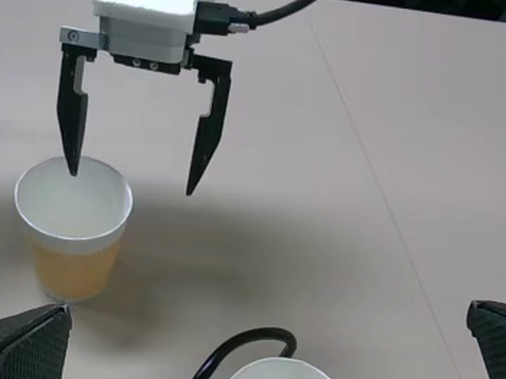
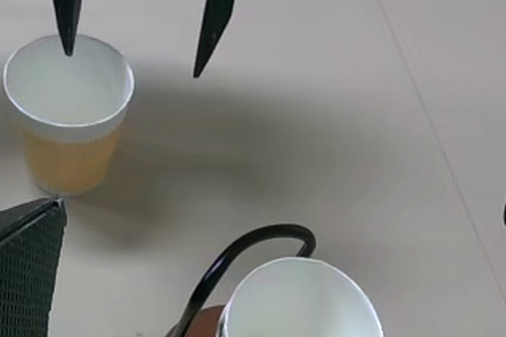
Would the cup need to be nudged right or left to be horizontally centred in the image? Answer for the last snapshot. right
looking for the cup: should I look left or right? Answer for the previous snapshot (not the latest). left
